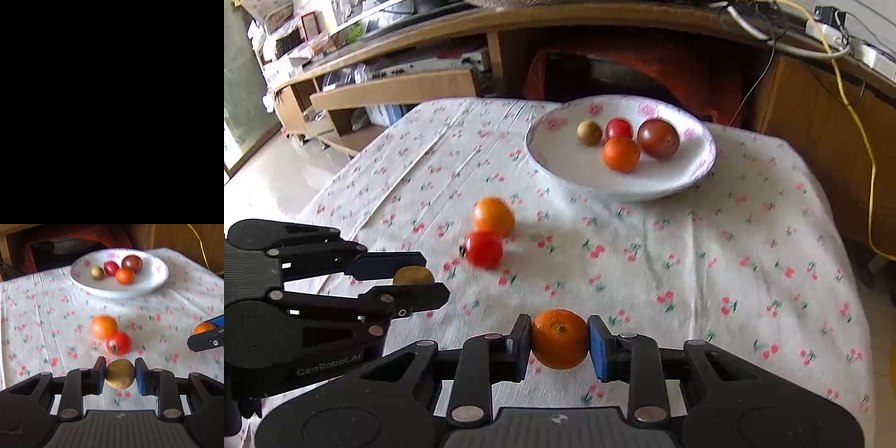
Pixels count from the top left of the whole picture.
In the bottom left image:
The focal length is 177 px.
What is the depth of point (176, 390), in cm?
7.7
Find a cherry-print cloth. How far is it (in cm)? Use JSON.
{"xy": [13, 321], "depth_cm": 24.4}
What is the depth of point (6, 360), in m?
0.19
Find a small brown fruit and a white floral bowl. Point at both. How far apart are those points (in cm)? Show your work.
Small brown fruit: pixel (120, 373), depth ≈ 13.6 cm
White floral bowl: pixel (157, 285), depth ≈ 27.6 cm
Gap across the image ≈ 11.5 cm
Depth gap = 27.6 − 13.6 = 14.0 cm
Total distance = √(gap across the image² + depth gap²) = √(11.5² + 14.0²) = 18.1 cm
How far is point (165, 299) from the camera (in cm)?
30.0
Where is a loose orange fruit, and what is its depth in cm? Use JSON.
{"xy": [104, 326], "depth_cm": 21.4}
